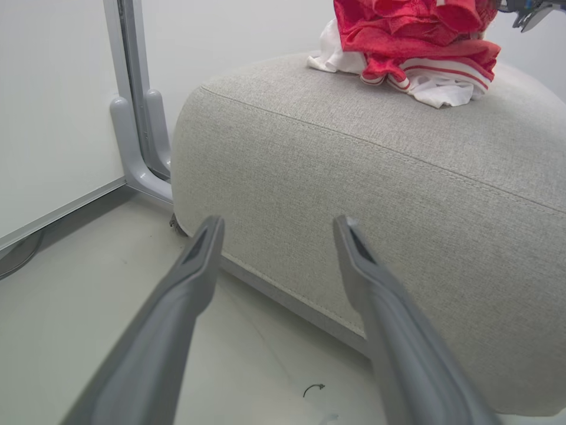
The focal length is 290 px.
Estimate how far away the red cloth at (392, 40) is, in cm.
31.5
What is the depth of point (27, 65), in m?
0.389
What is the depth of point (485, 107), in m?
0.314
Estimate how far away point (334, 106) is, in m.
0.301
